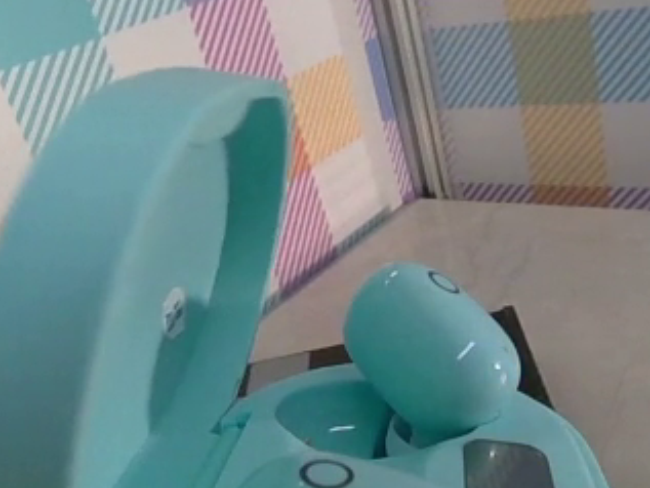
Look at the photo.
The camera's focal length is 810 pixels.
depth reading for the point at (341, 283): 72.6 cm
greater camera distance (the point at (263, 64), the point at (380, 292)): the point at (263, 64)
the point at (325, 472)–the point at (263, 64) distance: 70.6 cm
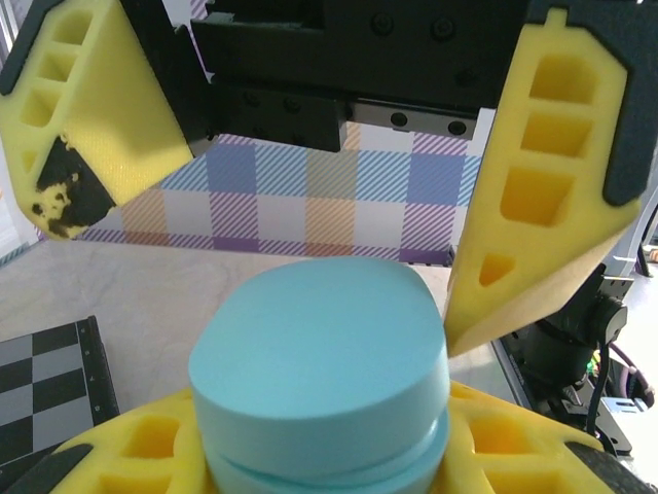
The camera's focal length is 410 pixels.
depth reading for the point at (176, 161): 14.0 cm
greater camera distance (the point at (21, 386), the point at (293, 192)): the point at (293, 192)
the point at (21, 386)–the point at (155, 293) distance: 22.0 cm
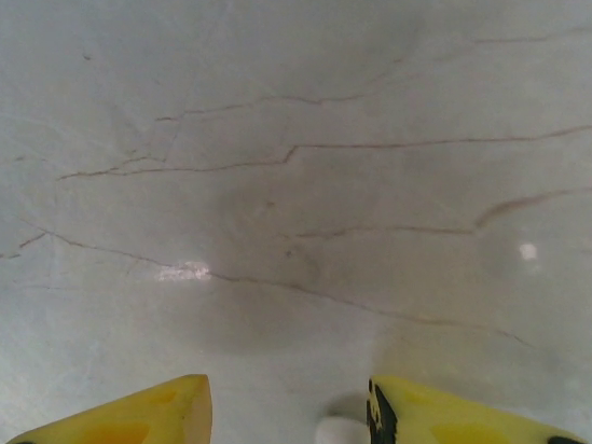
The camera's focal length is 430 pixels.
depth reading for the point at (72, 14): 7.1 cm
the point at (188, 229)–the point at (174, 40) distance: 3.5 cm
